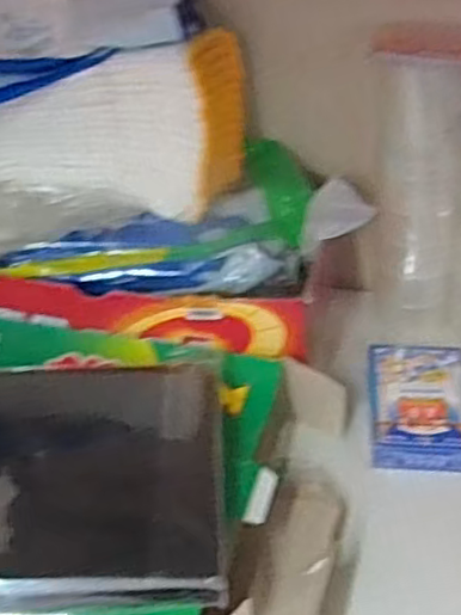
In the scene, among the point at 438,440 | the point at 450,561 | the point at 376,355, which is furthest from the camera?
the point at 376,355

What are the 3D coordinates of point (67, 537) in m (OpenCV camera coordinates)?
(-0.108, 0.152, 0.536)

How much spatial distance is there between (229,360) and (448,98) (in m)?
0.197

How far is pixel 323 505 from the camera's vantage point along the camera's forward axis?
44.2 centimetres

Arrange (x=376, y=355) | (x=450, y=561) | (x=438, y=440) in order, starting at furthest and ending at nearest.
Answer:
1. (x=376, y=355)
2. (x=438, y=440)
3. (x=450, y=561)

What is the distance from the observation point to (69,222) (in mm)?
467

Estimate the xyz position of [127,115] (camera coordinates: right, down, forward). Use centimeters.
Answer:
(-5.9, -11.0, 46.9)

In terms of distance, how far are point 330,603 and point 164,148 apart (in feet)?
0.877

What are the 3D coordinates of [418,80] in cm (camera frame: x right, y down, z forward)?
(10.8, -13.0, 46.4)

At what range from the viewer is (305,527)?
0.432 metres

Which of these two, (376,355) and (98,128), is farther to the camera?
(376,355)

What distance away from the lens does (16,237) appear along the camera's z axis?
47.8 cm

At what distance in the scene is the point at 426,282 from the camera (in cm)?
55.0

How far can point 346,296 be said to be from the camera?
0.609 meters

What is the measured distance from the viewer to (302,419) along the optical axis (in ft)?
1.650

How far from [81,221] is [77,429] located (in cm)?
15.4

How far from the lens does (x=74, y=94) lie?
0.462m

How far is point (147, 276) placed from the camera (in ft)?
1.621

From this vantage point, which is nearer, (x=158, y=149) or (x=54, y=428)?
(x=158, y=149)

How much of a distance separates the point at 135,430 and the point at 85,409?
0.039 meters

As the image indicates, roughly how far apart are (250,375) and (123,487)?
0.147 m

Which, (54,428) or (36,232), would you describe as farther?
(54,428)

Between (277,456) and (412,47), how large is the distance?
0.249m
